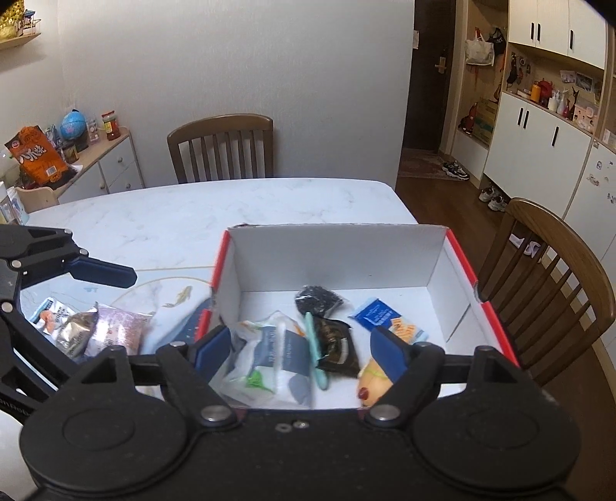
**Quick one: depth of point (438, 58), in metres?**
It's about 2.082 m away.

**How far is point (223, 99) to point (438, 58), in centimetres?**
~241.7 cm

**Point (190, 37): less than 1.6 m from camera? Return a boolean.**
True

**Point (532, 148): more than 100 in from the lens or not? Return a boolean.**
False

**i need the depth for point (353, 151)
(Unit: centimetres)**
That's 125.3 cm.

